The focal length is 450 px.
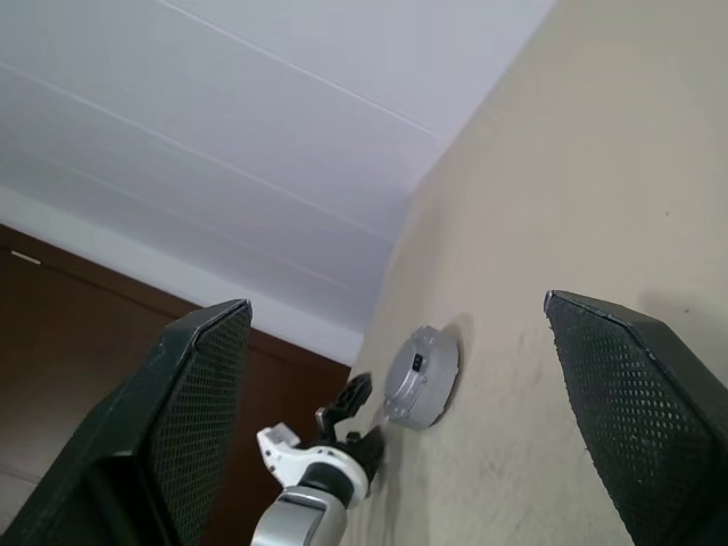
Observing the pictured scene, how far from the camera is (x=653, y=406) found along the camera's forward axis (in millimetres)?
66

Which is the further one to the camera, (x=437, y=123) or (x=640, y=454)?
(x=437, y=123)

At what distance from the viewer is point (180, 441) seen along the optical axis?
0.214 ft

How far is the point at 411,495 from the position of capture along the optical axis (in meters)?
0.367

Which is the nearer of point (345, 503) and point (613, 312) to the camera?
point (613, 312)

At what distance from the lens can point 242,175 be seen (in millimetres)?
937

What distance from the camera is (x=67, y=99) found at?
2.937ft

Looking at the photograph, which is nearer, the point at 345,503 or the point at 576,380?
the point at 576,380

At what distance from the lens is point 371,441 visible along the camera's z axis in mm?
467

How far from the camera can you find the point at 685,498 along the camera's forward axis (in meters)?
0.061

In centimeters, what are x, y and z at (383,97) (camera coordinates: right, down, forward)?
(4.4, -30.5, 77.4)

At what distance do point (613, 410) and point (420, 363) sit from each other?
29.8 cm

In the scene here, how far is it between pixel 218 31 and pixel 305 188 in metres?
0.322

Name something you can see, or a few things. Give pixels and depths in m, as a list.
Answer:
- lid [420,363]: 0.370 m

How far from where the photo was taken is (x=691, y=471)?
0.060 meters

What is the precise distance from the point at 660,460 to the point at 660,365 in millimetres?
14

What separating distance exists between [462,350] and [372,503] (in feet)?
0.625

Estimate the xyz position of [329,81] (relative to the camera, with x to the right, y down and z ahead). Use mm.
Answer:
(-50, -330, 768)
